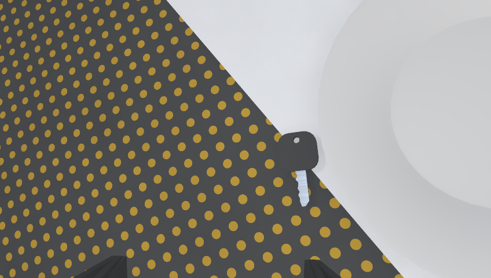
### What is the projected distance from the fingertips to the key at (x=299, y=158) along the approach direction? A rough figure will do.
Still 3 inches.

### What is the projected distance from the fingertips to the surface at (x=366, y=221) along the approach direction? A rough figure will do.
Still 2 inches.

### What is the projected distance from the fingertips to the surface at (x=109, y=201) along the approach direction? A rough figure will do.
Still 5 inches.

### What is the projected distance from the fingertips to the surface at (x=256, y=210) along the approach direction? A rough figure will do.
Still 3 inches.

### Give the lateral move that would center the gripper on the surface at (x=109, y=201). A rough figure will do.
Maybe 3 inches to the left.

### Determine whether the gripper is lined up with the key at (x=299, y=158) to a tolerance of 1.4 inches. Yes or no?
No.

